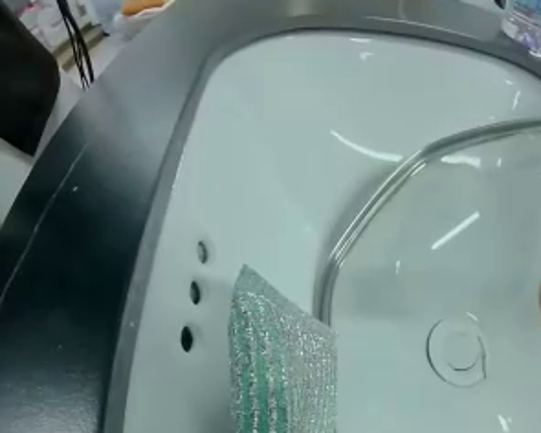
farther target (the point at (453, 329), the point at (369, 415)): point at (453, 329)
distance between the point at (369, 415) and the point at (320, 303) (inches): 4
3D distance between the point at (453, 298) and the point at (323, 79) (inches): 8
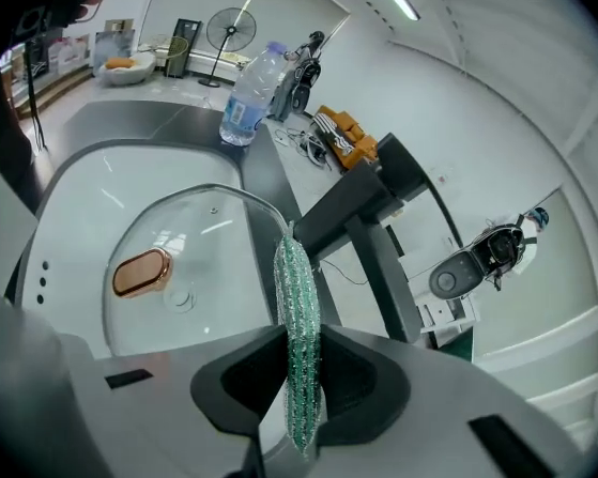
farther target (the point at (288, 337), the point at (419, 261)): point at (419, 261)
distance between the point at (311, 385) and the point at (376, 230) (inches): 4
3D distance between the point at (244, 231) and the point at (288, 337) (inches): 6
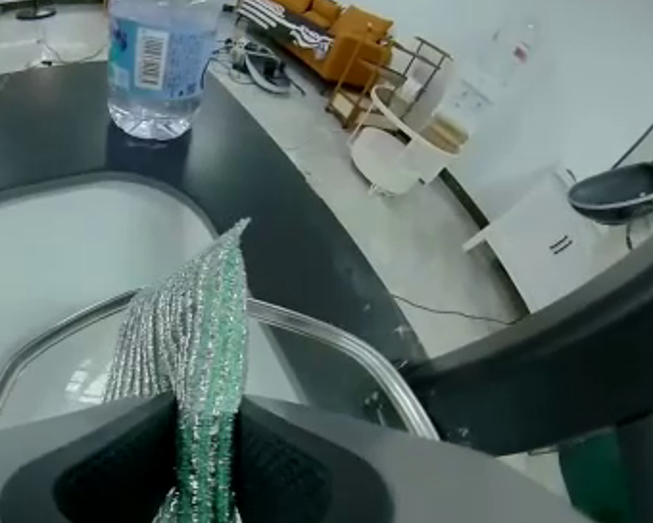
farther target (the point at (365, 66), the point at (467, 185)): point at (467, 185)
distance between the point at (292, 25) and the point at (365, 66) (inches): 31
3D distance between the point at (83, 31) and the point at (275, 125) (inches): 75
